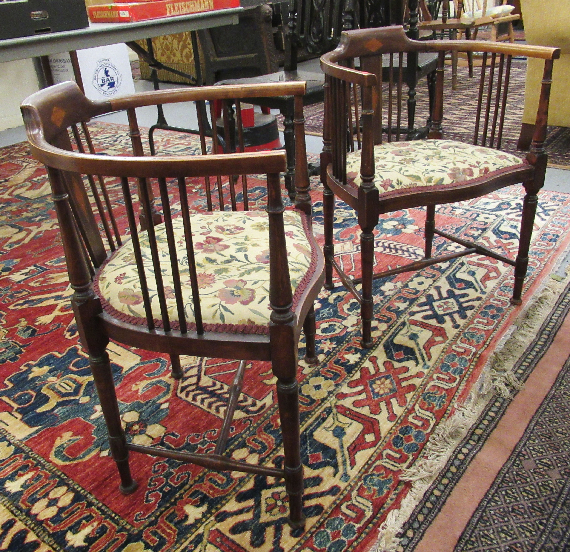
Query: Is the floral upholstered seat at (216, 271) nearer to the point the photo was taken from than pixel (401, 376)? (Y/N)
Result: Y
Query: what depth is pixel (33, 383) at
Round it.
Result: around 196 cm
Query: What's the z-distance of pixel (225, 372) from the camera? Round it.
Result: around 197 cm
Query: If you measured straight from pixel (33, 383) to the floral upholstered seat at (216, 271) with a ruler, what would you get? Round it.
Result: around 70 cm
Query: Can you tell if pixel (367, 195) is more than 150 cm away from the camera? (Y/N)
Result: Y
